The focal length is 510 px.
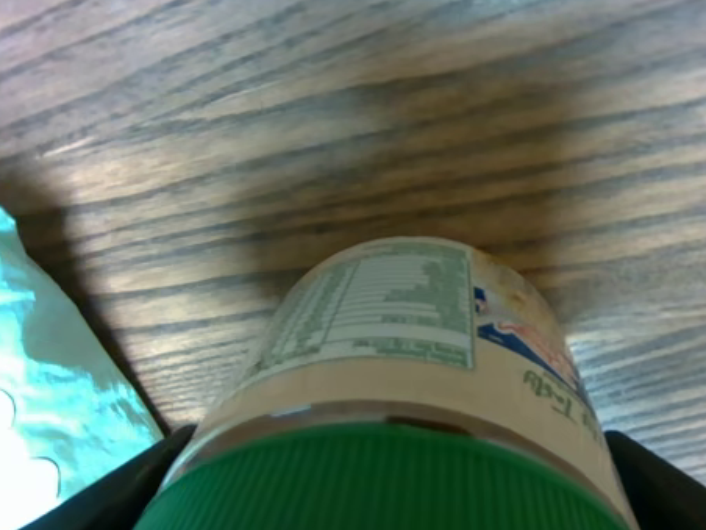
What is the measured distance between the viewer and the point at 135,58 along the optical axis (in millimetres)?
104

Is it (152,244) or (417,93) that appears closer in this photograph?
(417,93)

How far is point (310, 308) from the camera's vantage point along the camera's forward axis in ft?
0.29

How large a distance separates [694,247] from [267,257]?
9.1cm

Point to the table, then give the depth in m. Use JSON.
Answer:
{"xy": [694, 146], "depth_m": 0.091}

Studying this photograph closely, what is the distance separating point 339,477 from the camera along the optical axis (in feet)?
0.18

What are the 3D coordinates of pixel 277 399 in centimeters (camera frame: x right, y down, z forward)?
(-1.0, 1.7, 6.7)

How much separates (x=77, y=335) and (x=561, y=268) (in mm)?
109

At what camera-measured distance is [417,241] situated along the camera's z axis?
0.343ft

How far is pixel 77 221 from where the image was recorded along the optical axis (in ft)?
0.40

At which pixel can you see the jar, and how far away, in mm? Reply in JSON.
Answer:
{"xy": [378, 327], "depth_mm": 75}

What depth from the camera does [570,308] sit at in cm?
10.7

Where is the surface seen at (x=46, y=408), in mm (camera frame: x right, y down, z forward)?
(-63, 30, 111)

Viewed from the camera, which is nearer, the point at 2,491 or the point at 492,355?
the point at 492,355

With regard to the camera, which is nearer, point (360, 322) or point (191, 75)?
point (360, 322)

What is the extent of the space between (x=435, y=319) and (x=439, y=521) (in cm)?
3.2

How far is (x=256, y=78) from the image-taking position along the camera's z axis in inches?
3.99

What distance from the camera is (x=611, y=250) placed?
101mm

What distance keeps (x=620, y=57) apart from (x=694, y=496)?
0.07 metres
